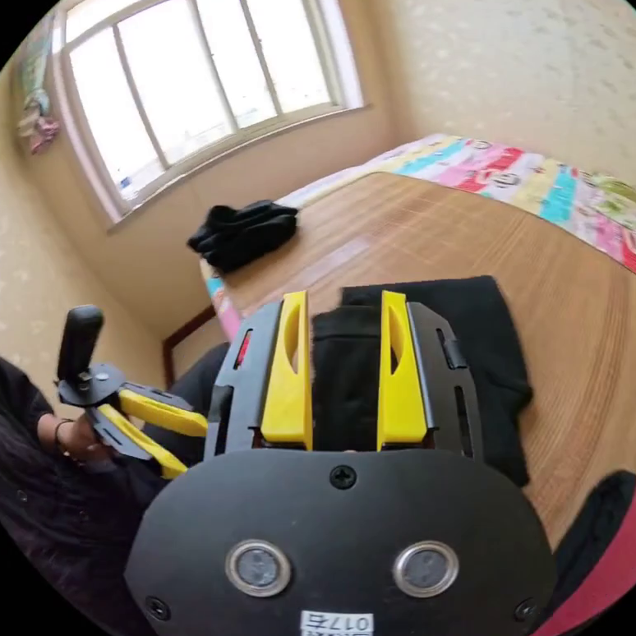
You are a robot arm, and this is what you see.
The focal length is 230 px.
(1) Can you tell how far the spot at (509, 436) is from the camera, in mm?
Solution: About 195mm.
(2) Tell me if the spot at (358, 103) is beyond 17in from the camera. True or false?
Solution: True.
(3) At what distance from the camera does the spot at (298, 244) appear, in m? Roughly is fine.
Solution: Close to 0.65m.
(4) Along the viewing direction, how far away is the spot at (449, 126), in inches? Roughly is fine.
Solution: Approximately 35in.
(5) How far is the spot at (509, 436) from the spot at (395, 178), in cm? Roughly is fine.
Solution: Looks like 86cm.
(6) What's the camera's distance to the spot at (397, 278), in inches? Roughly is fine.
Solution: Somewhere near 17in.
